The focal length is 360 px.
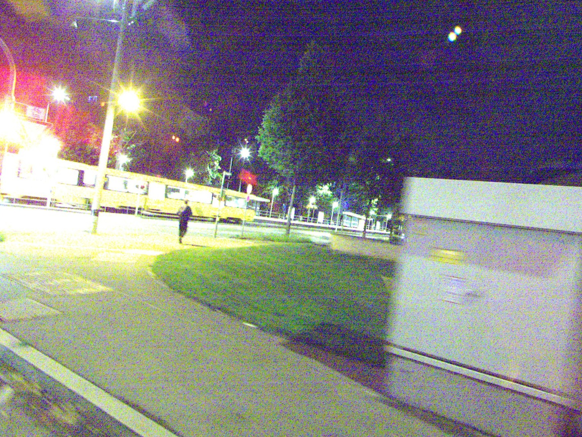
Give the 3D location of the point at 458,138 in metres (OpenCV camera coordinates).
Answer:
(1.32, -0.61, 2.81)

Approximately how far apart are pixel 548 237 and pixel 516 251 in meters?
0.23

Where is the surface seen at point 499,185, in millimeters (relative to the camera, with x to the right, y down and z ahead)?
(1645, -250, 2795)

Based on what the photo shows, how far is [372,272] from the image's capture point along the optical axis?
6934mm

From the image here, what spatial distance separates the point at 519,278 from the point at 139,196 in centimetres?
3009

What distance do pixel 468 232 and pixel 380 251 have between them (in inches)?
222

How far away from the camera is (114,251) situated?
33.0 ft

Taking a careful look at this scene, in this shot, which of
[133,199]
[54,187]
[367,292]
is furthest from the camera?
[133,199]

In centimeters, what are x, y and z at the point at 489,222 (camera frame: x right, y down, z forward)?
(158, 3, 281)

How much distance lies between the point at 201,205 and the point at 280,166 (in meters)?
14.1

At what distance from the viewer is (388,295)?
19.5ft

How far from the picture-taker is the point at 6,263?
6713mm

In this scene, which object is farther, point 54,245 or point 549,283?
point 54,245

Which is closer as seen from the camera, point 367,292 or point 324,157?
point 367,292

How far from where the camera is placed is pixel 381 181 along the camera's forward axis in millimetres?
35454

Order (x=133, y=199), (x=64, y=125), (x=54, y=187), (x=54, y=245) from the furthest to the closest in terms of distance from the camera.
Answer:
(x=64, y=125)
(x=133, y=199)
(x=54, y=187)
(x=54, y=245)

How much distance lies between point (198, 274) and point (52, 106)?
51571 millimetres

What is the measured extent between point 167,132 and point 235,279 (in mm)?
74130

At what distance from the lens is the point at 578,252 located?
8.40ft

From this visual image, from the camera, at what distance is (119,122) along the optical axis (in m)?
46.4

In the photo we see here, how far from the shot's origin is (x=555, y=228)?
2.58 meters

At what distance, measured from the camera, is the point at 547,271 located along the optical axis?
2.64m

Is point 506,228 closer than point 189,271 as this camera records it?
Yes
